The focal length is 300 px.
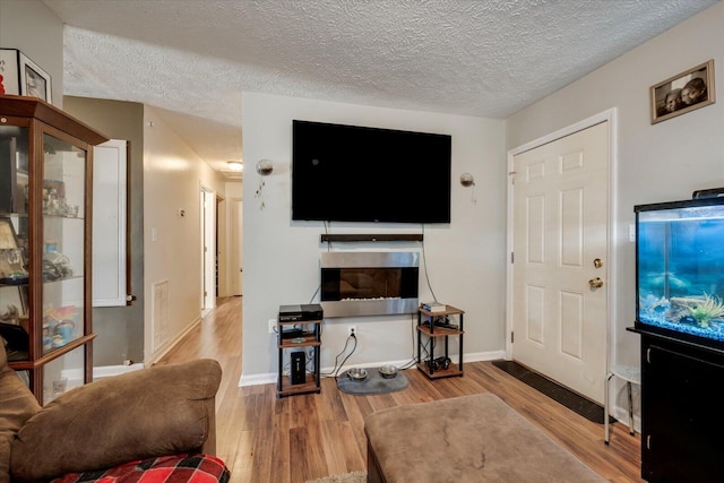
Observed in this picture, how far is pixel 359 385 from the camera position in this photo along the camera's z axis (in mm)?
2531

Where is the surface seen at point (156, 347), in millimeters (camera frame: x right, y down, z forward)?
(-2077, 1076, 3078)

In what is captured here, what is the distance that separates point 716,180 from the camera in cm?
160

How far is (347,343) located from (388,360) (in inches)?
17.3

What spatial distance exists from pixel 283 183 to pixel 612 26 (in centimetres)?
245

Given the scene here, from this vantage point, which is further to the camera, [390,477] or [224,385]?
[224,385]

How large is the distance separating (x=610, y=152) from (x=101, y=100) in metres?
4.17

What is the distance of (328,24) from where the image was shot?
1.77 metres

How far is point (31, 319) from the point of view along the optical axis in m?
1.28

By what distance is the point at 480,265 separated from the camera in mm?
3137

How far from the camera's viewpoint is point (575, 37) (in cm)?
188

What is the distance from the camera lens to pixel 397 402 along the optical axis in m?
2.29

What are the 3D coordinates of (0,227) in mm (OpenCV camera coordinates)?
(-1570, -59, 1322)

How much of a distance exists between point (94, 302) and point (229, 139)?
2.26 m

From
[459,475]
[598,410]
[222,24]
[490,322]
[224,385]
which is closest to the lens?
[459,475]

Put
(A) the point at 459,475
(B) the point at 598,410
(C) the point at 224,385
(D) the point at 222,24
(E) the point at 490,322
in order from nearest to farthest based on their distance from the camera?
(A) the point at 459,475 → (D) the point at 222,24 → (B) the point at 598,410 → (C) the point at 224,385 → (E) the point at 490,322

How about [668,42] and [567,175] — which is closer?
[668,42]

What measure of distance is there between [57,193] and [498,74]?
2.86 m

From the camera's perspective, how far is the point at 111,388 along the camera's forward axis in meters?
1.13

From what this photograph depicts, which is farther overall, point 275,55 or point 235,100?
point 235,100

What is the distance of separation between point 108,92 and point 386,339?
3.27m

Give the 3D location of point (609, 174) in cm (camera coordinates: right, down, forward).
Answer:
(174, -47, 214)

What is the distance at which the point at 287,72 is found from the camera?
2.30 meters
